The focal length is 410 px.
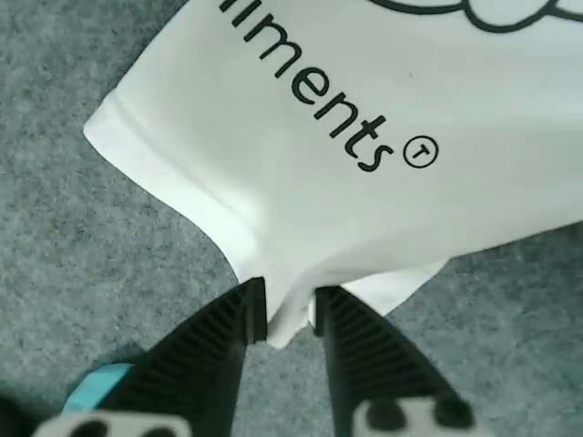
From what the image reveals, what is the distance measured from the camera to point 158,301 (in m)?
0.189

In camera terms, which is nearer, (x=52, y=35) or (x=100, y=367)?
(x=52, y=35)

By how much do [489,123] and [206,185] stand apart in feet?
0.345

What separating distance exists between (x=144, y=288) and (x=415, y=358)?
0.134m

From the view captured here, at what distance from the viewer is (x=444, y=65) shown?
0.140 meters

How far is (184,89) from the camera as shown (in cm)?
15.1

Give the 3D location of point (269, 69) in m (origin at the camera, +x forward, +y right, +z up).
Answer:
(0.147, -0.007, 0.054)

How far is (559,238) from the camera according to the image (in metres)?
0.162

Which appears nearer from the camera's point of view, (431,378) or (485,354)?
(431,378)

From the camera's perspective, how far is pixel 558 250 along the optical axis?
164 mm

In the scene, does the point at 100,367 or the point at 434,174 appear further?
the point at 100,367

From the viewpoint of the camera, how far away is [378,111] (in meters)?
0.146

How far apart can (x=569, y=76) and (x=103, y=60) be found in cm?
16.6

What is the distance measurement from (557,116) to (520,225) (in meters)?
0.039

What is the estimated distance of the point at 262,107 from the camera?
150 mm

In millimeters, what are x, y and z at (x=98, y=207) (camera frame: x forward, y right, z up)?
(177, -82, 6)

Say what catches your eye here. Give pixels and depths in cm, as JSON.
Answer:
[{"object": "black lettering", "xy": [329, 108], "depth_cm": 14.8}]

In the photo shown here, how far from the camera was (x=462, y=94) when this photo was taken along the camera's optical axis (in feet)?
0.465
